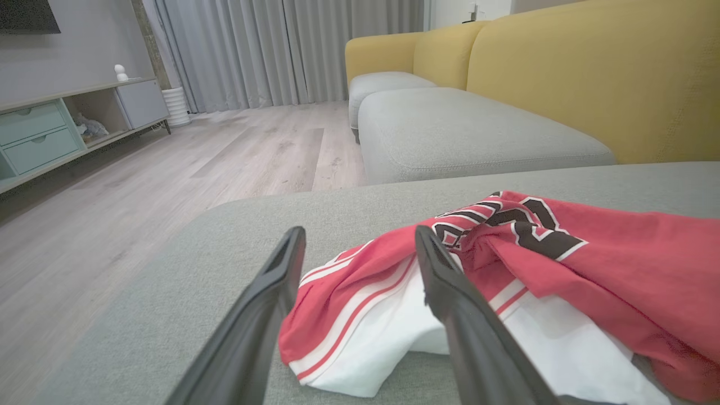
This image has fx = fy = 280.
Prompt: What's the distance to the cabinet near (62, 123) from the camera position? (Unit: centimeters) Use a full sentence.
Response: As far as I can tell, the cabinet near (62, 123) is 149.6 centimetres from the camera.

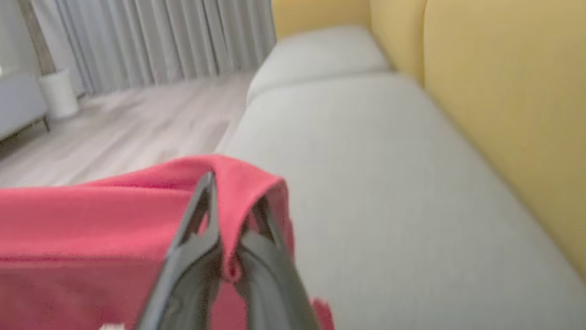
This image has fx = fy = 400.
Prompt: What's the distance to point (100, 102) from the camera position? (Unit: centimeters) Use a full sentence.
Response: As far as I can tell, point (100, 102) is 327.8 centimetres from the camera.

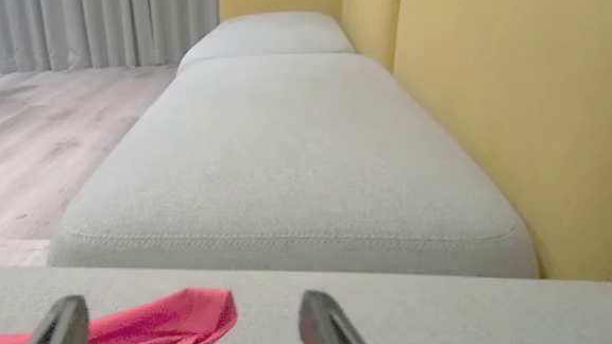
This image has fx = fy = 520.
Prompt: What's the distance to point (278, 324) from the camera position? (Unit: centimeters) Use a full sentence.
Response: As far as I can tell, point (278, 324) is 34.6 centimetres from the camera.

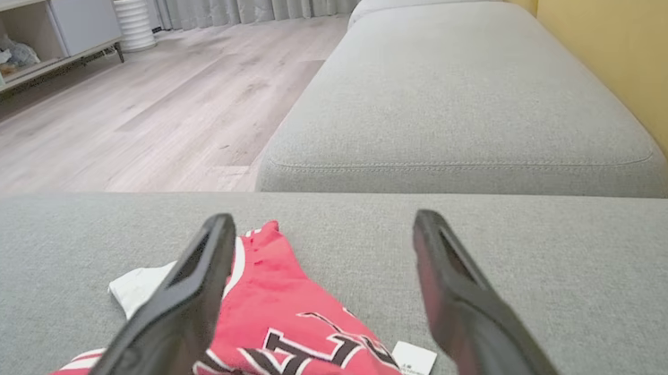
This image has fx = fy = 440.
Prompt: What's the distance to the white tag near (413, 362) from the camera position? (Unit: centimeters) Use a full sentence.
Response: As far as I can tell, the white tag near (413, 362) is 26.4 centimetres from the camera.

